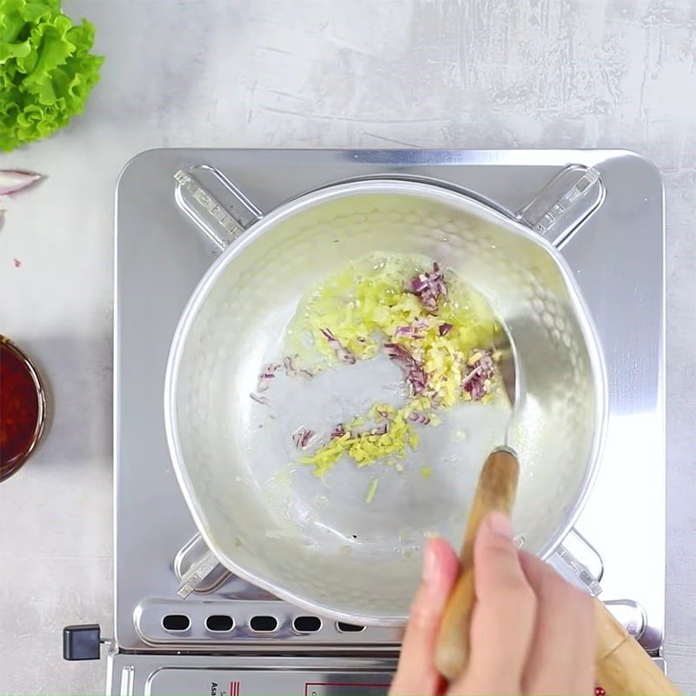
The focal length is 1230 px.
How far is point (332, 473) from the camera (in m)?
0.64
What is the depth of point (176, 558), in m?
0.62
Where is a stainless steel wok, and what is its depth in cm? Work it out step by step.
Pixel: (404, 506)
Edges: (185, 496), (575, 291)
Size in pixels = √((575 − 185)² + (496 − 291)²) = 441 px
Real size ≈ 21.9 cm
Depth = focal length × real size ÷ size in pixels = 1230 × 21.9 ÷ 441 = 61.1 cm
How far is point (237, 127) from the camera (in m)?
0.65
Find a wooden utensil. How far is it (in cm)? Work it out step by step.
Pixel: (463, 590)
Edges: (444, 675), (505, 449)
Size in pixels = √((505 − 444)² + (675 − 449)²) = 234 px
Real size ≈ 8.8 cm
Depth = focal length × real size ÷ size in pixels = 1230 × 8.8 ÷ 234 = 46.3 cm
